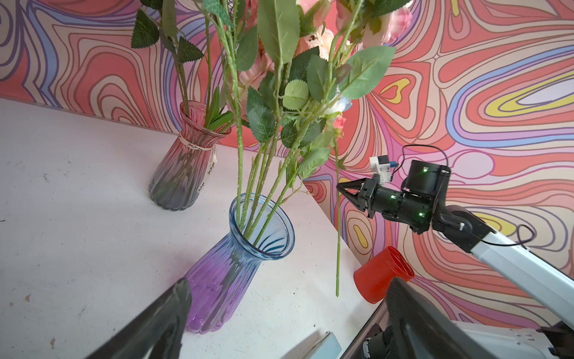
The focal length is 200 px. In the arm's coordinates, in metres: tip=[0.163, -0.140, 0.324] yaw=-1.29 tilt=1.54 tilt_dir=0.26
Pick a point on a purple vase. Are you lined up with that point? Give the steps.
Purple vase: pixel (220, 277)
Going straight down, the gripper lands: below the picture
Gap right in the picture ≈ 0.018 m
Gap up in the picture ≈ 0.127 m
Picture right, in the arm's axes = (cos(yaw), sin(yaw)) = (cos(-1.29), sin(-1.29)) = (0.277, -0.961)
Picture up, in the arm's axes = (-sin(yaw), cos(yaw)) = (0.961, 0.277)
Move = gap right * picture right + gap up * picture up = 0.018 * (0.277, -0.961) + 0.127 * (0.961, 0.277) = (0.127, 0.018) m
New position = tip + move = (0.163, -0.140) + (0.127, 0.018) = (0.290, -0.122) m
Distance to move = sqrt(0.127^2 + 0.018^2) = 0.128 m
Lined up (within 0.02 m)? 0.128 >= 0.02, so no
